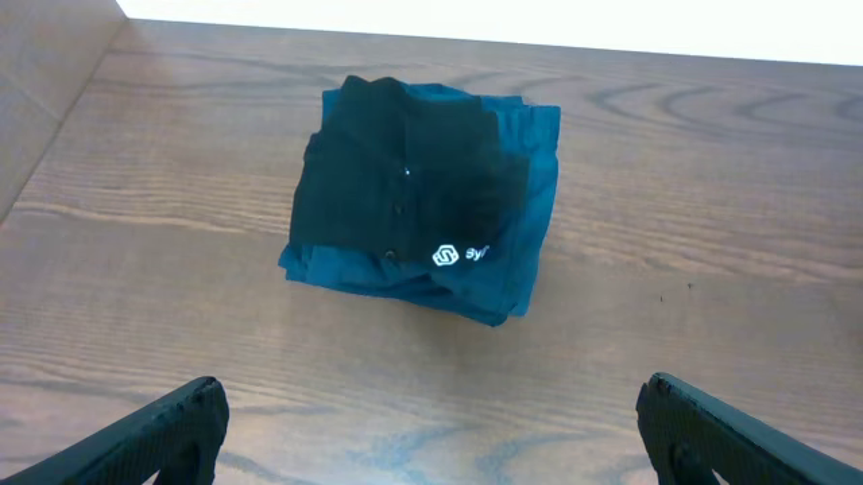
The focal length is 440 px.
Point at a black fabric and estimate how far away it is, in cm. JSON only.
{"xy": [411, 186], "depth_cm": 41.4}
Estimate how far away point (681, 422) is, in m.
0.08
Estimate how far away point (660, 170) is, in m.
0.55
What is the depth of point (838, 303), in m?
0.47
